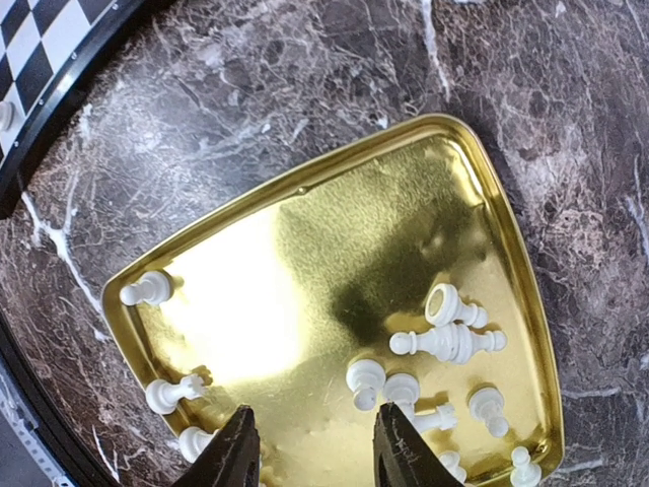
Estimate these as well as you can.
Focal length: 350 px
* **Aim at the gold tray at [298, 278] image vertical direction:** Up
* **the chessboard at [51, 32] left-right offset relative to the gripper:** Left: 0.141 m
* **the chessboard at [51, 32] camera range:** 0.123 m
* **required lateral move for the white pawn at [163, 395]:** Left
* **jaw tips to the white pawn at [163, 395] forward along the approach axis:** 0.036 m
